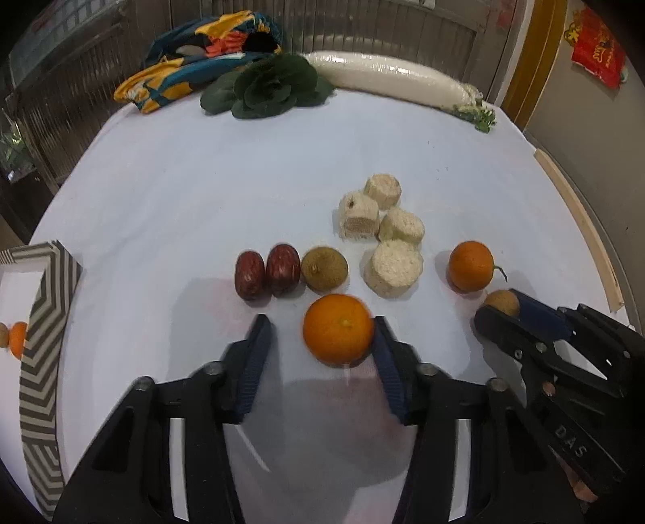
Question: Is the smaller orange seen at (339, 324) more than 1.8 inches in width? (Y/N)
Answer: N

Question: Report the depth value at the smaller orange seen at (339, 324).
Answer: I'd say 10.3 centimetres.

